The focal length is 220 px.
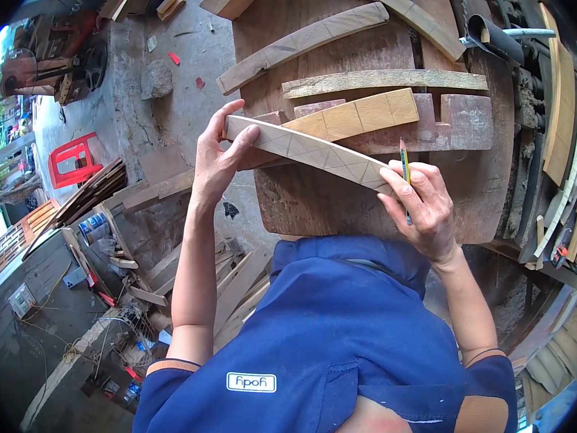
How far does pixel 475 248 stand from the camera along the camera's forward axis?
1.095 meters

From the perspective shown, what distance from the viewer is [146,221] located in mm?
1455

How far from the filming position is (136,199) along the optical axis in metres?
1.139

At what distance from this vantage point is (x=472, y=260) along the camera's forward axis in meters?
1.127

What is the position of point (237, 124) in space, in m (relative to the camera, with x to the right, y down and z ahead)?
(-0.071, -0.127, 0.282)

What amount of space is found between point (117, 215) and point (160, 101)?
89.7 cm

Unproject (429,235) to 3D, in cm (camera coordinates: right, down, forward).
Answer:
(16.1, 2.1, 21.5)

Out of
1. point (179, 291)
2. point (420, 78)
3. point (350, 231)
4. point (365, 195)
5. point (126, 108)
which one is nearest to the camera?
point (420, 78)

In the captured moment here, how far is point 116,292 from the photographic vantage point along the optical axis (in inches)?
37.47

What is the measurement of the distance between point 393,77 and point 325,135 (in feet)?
0.434

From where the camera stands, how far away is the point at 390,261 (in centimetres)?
31.3

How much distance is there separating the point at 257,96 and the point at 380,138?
204mm

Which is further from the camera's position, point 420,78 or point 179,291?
point 179,291

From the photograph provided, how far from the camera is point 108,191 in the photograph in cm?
109.4

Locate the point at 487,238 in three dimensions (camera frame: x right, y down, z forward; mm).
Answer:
(376, 41, 291)

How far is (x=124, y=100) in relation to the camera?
3.630 feet

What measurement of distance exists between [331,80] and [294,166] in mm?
156

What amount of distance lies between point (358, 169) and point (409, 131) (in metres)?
0.091

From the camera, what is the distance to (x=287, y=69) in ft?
0.953

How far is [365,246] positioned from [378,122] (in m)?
0.182

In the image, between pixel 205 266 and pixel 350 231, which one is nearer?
pixel 205 266

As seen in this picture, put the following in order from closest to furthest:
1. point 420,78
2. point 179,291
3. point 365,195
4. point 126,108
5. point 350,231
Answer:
point 420,78 → point 179,291 → point 365,195 → point 350,231 → point 126,108
